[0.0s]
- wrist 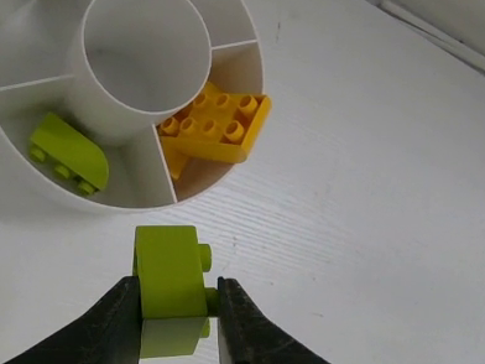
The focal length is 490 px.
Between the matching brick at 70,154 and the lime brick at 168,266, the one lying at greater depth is the matching brick.
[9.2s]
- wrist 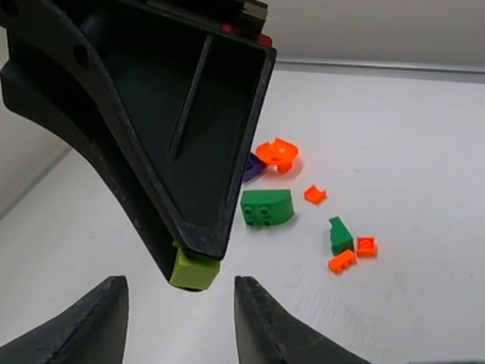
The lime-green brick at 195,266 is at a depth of 5.9 in.
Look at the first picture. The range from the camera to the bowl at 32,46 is 11.5 in.
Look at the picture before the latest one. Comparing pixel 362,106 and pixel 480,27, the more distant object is pixel 480,27.
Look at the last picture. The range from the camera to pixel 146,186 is 6.1 in.
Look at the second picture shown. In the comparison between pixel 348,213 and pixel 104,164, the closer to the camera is pixel 104,164.
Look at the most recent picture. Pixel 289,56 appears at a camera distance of 30.1 in.
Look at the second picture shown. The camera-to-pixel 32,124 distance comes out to 25.5 in.
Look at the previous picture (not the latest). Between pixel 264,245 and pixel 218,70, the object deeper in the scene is pixel 264,245.
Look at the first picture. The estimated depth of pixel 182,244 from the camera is 5.9 in.
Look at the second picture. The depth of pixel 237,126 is 6.8 in.
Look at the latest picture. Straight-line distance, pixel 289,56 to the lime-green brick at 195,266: 25.9 in.
